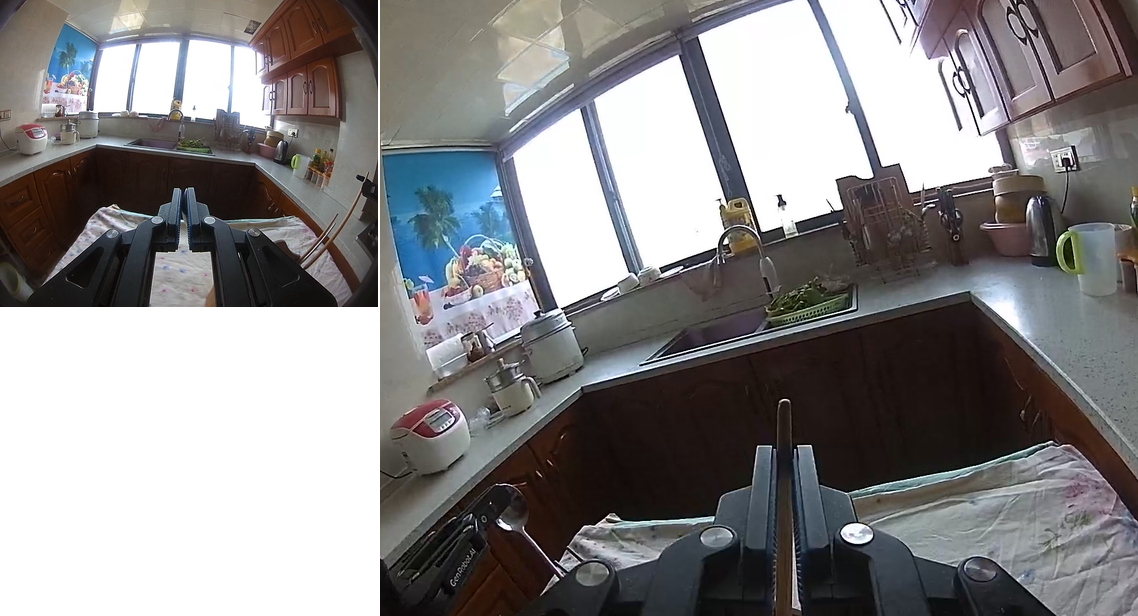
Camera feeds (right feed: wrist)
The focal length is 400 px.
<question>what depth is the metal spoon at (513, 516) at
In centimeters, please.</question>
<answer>About 23.9 cm from the camera.</answer>
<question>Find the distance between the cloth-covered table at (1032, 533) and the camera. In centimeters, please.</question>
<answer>The cloth-covered table at (1032, 533) sits about 31.5 cm away.</answer>
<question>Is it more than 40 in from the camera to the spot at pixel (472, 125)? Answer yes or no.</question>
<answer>yes</answer>
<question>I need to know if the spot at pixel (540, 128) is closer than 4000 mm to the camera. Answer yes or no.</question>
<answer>yes</answer>
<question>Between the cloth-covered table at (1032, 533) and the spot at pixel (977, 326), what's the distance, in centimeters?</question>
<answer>roughly 82.3 cm</answer>
